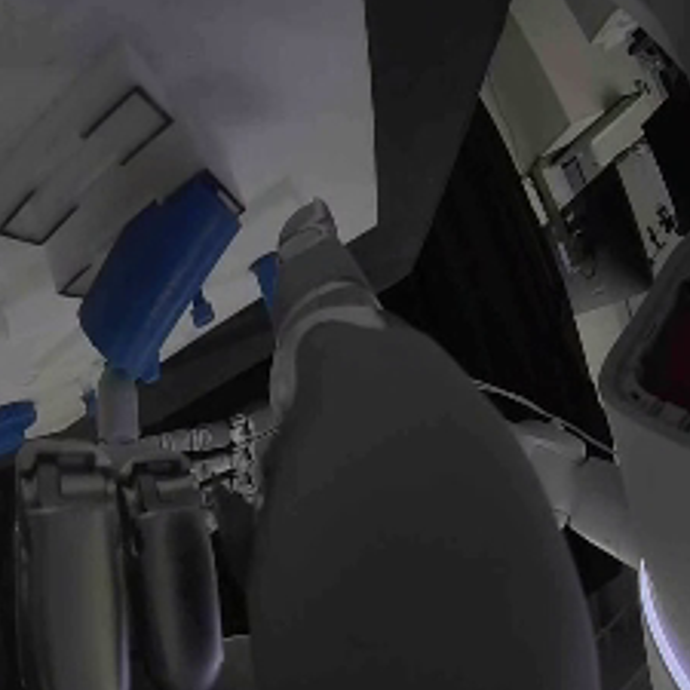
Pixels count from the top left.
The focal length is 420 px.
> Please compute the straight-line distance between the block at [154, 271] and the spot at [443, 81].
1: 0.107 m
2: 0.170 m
2: 0.170 m
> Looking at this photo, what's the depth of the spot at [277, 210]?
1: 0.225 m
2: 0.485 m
1: 0.225 m
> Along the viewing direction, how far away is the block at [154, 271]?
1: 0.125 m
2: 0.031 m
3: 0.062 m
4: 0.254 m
1: 0.125 m
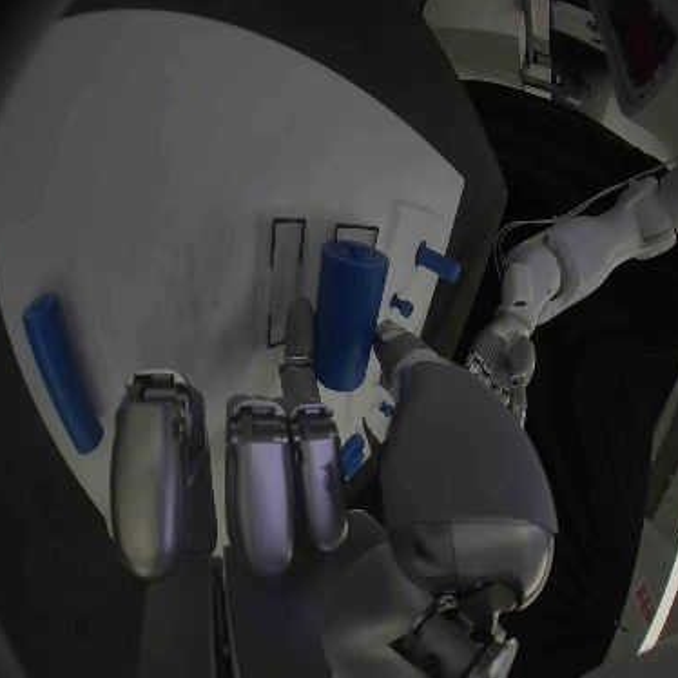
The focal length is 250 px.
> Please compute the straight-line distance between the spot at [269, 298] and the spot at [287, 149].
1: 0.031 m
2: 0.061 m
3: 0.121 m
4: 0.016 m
2: 0.061 m
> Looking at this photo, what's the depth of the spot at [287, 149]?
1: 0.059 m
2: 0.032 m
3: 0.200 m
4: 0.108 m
4: 0.108 m
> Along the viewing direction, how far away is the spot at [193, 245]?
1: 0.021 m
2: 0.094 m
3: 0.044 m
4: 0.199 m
2: 0.094 m
